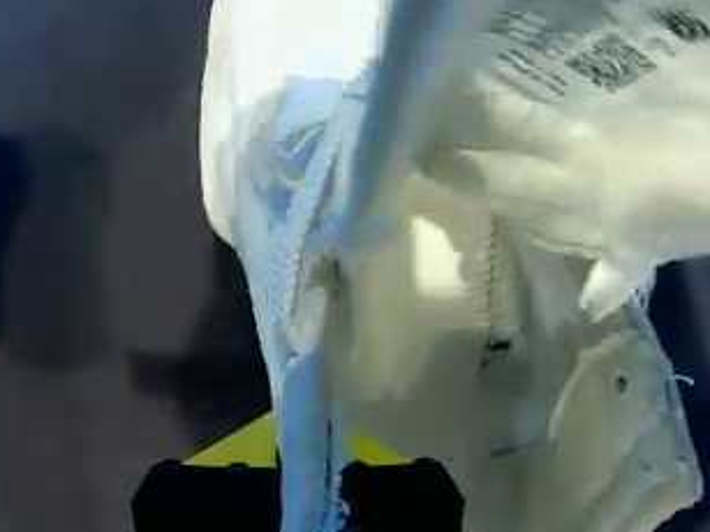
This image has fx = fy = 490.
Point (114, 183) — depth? 18cm
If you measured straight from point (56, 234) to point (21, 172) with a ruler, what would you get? 4cm
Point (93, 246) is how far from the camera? 18cm
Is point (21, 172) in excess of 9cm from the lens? yep
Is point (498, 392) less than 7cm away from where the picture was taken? nope
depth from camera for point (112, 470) 18cm
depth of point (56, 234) 18cm
